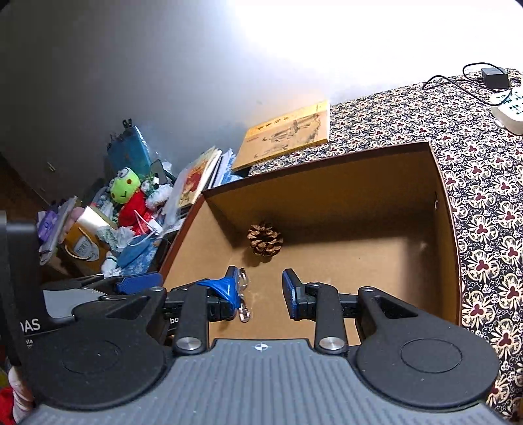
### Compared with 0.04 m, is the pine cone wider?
yes

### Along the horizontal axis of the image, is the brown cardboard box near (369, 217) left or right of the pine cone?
right

